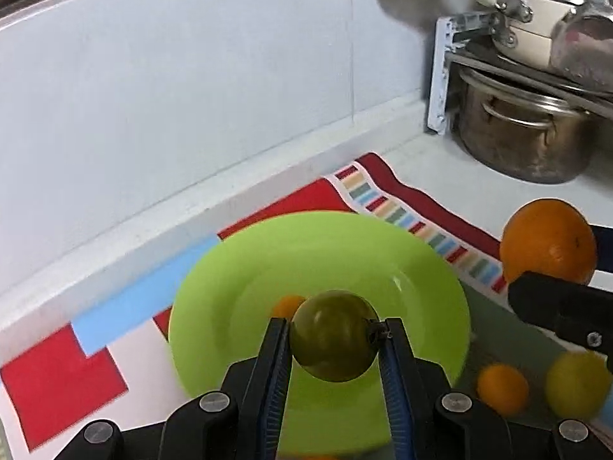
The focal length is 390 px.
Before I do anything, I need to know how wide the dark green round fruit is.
For the dark green round fruit, the width is 0.9 inches.

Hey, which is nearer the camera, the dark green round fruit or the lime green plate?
Comparing how far the dark green round fruit and the lime green plate are from the camera, the nearer is the dark green round fruit.

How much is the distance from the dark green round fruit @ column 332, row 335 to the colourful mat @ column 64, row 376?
Between the dark green round fruit and the colourful mat, the distance is 10.5 inches.

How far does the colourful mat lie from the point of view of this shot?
The colourful mat is at a depth of 9.4 inches.

